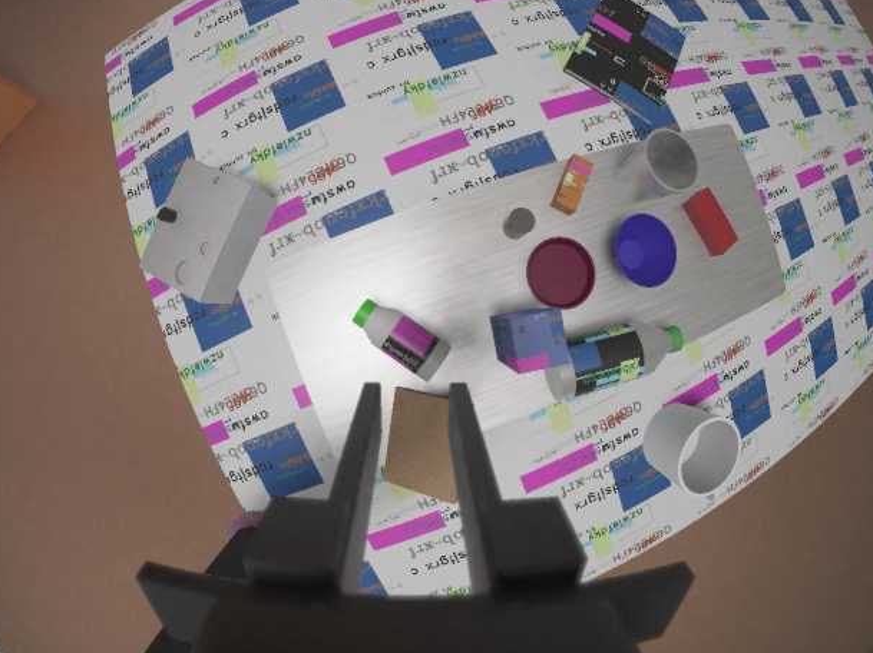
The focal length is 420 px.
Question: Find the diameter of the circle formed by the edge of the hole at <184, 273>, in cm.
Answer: 2.5 centimetres

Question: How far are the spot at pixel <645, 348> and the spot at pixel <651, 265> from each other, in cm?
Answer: 11.1 centimetres

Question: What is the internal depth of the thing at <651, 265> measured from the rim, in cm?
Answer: 3.9 centimetres

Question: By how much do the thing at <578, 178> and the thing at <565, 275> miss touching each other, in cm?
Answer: 2.9 centimetres

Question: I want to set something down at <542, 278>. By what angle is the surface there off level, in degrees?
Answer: 0 deg

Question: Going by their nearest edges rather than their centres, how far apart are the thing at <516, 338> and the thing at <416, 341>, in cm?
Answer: 4.8 centimetres

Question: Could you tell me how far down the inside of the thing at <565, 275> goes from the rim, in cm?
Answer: 1.1 centimetres

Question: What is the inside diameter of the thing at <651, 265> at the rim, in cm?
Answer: 8.0 centimetres

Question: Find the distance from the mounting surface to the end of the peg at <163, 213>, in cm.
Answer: 1.6 centimetres

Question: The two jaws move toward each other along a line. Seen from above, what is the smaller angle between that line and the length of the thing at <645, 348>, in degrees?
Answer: 13 deg

